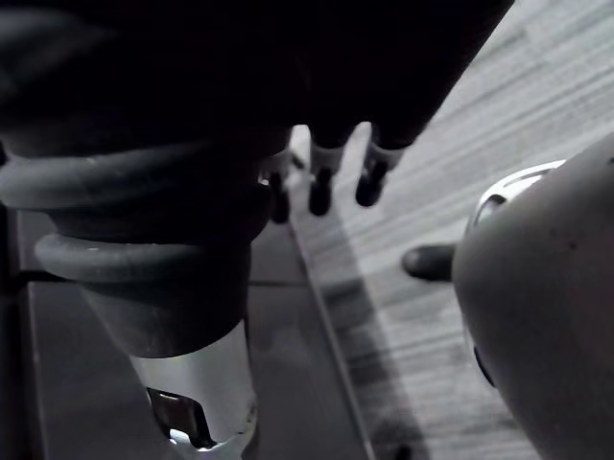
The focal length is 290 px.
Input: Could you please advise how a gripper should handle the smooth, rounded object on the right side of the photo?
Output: Approach it slowly and grip it gently but firmly, as its smooth, curved surface could slip.
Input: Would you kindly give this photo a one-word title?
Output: Monochrome
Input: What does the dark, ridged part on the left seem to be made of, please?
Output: Rubber or soft plastic
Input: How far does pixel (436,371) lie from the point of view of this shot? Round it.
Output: approximately 52 centimeters
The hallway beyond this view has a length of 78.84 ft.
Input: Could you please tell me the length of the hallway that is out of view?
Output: The hallway is 78.84 ft long.
